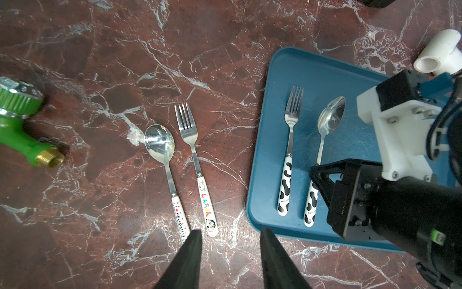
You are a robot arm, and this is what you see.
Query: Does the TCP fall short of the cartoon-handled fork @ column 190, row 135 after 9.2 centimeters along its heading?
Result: Yes.
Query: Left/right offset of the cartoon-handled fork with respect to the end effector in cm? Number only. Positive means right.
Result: -5.9
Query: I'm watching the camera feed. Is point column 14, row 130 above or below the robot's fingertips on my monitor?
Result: Above.
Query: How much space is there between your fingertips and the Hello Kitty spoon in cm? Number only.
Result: 15.7
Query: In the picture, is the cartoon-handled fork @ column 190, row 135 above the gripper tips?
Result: Yes.
